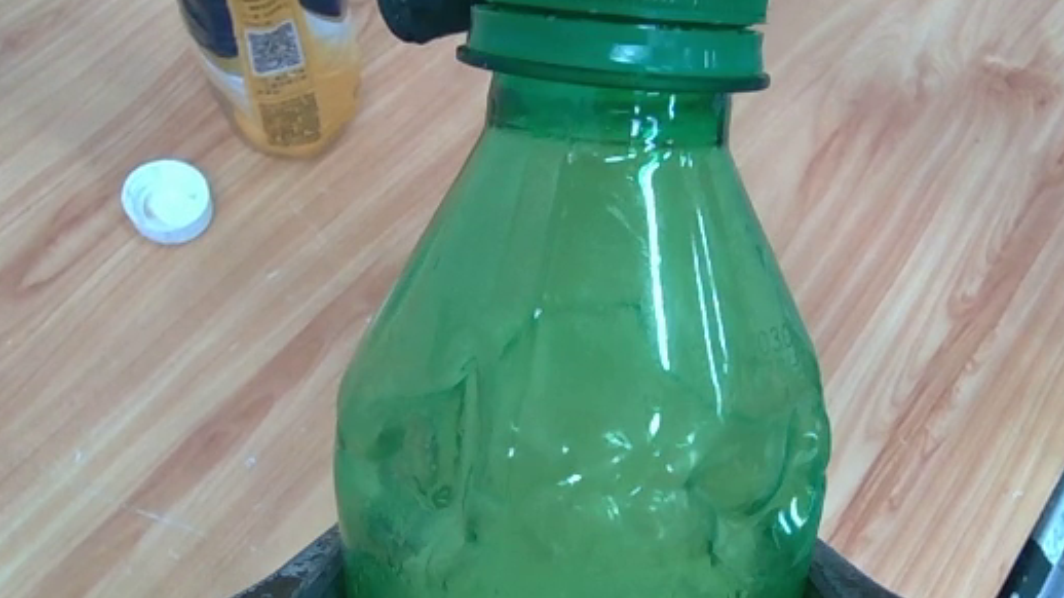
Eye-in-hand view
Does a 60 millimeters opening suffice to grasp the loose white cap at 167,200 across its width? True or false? True
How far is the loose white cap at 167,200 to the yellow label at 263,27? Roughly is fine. Approx. 80 millimeters
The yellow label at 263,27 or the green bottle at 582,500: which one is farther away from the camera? The yellow label
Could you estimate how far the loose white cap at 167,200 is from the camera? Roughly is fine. Approx. 329 millimeters
